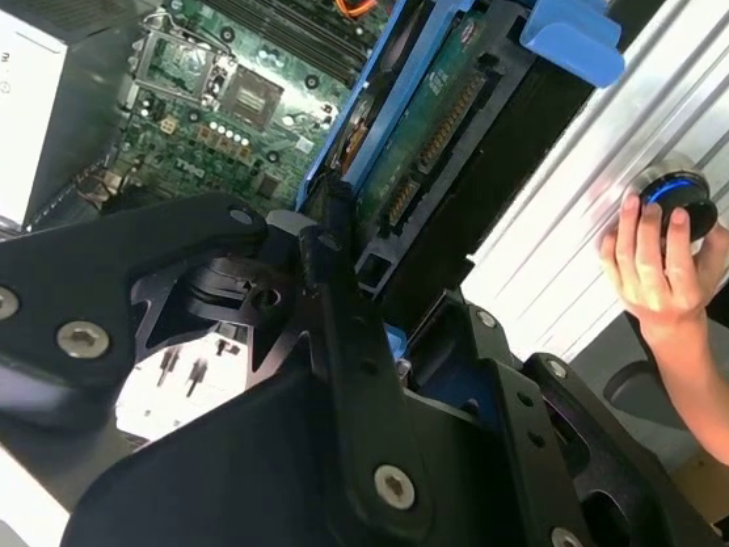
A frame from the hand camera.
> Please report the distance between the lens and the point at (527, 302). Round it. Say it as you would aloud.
fifty-seven centimetres
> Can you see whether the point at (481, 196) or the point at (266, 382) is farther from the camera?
the point at (481, 196)
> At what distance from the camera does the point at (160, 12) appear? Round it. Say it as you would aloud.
thirty-eight centimetres
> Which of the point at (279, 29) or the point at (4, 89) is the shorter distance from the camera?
the point at (4, 89)
